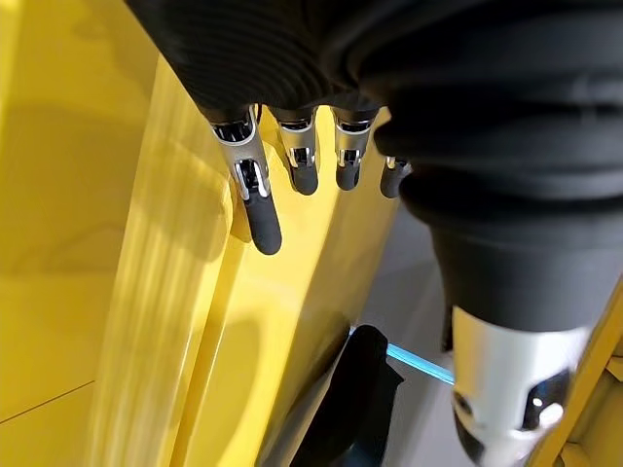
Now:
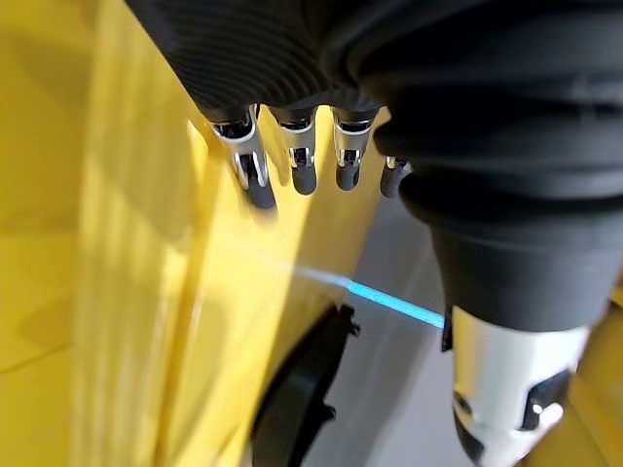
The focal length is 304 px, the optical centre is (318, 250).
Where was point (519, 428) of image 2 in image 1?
on the gripper
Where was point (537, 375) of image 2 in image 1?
on the gripper
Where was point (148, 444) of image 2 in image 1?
out of view
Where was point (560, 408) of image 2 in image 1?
on the gripper
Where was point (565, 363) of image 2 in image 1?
on the gripper
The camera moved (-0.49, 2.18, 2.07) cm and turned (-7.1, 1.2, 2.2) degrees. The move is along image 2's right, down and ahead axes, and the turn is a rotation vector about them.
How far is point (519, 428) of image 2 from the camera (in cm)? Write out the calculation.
In image 1: it moves with the camera, so can't triangulate
Estimated depth ~ 6.7 cm
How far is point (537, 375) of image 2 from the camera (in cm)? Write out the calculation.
In image 1: it moves with the camera, so can't triangulate
Estimated depth ~ 6.0 cm
